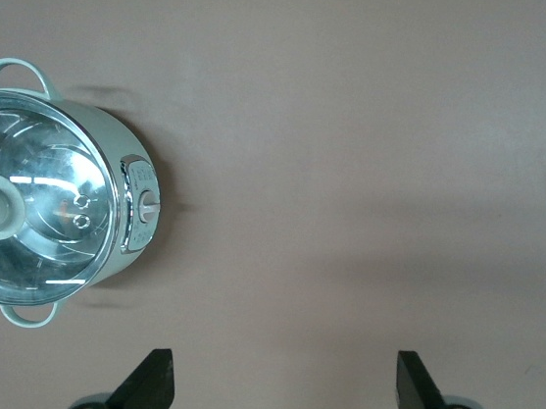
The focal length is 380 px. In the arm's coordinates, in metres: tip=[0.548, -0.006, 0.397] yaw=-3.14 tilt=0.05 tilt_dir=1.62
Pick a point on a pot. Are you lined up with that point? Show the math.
Pot: pixel (75, 193)
Going straight down, the gripper lands at: (301, 231)
Offset right in the image ≈ -0.286 m
Offset up in the image ≈ 0.064 m
Image right, in the arm's axes = (cos(yaw), sin(yaw)) = (cos(-3.14), sin(-3.14)) = (-1.000, -0.002)
Image up, in the arm's axes = (-sin(yaw), cos(yaw)) = (0.002, -1.000)
Move = offset right * image right + offset up * image up = -0.286 * (-1.000, -0.002) + 0.064 * (0.002, -1.000) = (0.286, -0.063) m
Target = tip + move = (0.548, -0.006) + (0.286, -0.063) = (0.834, -0.069) m
Length of the move = sqrt(0.286^2 + (-0.063)^2) = 0.293 m
Lined up (within 0.02 m)? 0.293 >= 0.02, so no
